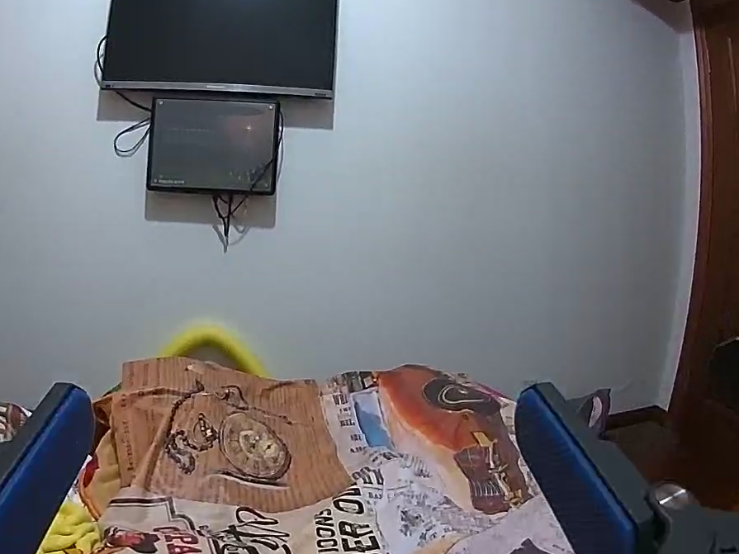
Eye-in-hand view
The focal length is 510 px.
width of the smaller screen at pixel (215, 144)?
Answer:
0.41 meters.
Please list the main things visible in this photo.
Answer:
Two dark screens on a wall, a printed fabric, a curved yellow object, the two gripper jaws and part of a brown wooden door or frame are visible.
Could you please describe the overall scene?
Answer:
The view shows an indoor room with a pale wall on which two screens are mounted, one above the other, with cables hanging nearby. A fabric printed with pictures and lettering lies in the foreground between the gripper's blue and black jaws. Dark brown woodwork stands at the right edge.
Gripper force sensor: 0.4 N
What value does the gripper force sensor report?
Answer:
It reports 0.4 N.
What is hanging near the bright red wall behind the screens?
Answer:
The wall is pale, not red; cables hang there.
